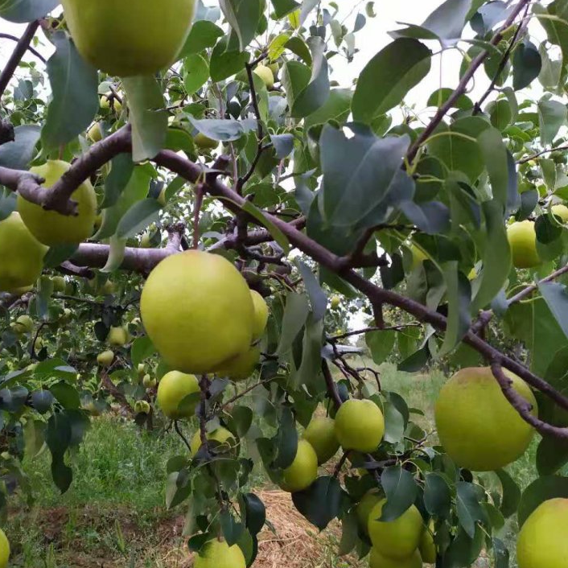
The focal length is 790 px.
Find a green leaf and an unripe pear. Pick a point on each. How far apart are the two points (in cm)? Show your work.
Green leaf: pixel (68, 94), depth ≈ 51.5 cm
Unripe pear: pixel (481, 420), depth ≈ 58.3 cm
Offset in the image plane ≈ 36.3 cm
Depth offset = 58.3 − 51.5 = 6.8 cm
Total distance = √(offset in the image plane² + depth offset²) = √(36.3² + 6.8²) = 36.9 cm
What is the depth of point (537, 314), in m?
0.647
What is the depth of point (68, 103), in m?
0.514
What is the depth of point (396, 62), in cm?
55.2
